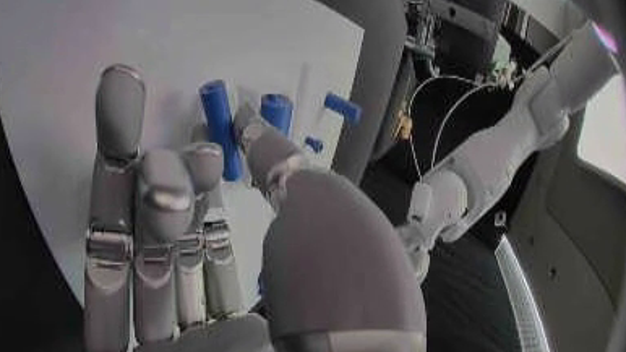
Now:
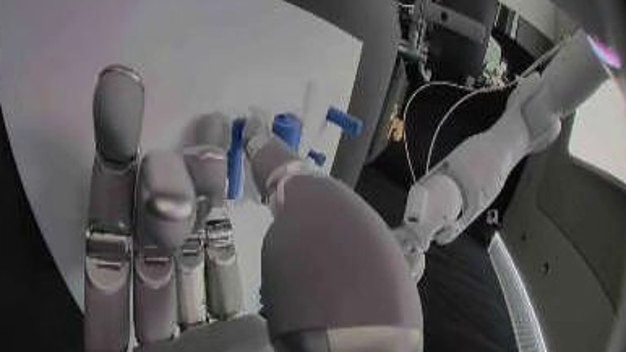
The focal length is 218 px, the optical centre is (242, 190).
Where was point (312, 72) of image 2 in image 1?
[310, 56]
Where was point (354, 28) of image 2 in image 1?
[355, 14]
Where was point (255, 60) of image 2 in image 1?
[251, 42]
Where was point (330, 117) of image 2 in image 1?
[328, 103]
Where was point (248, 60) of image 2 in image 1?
[244, 41]
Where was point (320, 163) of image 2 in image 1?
[318, 151]
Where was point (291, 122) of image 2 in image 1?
[280, 102]
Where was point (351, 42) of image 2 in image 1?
[352, 30]
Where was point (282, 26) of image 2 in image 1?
[279, 10]
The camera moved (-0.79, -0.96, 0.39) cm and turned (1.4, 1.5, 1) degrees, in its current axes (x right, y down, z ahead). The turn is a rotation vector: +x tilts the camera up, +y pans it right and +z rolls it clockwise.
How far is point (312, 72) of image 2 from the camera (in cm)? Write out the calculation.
Match in image 1: (310, 56)
Lens distortion: too large to triangulate
Estimated depth ≈ 19.7 cm
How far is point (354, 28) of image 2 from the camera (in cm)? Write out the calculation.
Match in image 1: (355, 14)
Lens distortion: too large to triangulate
Estimated depth ≈ 24.2 cm
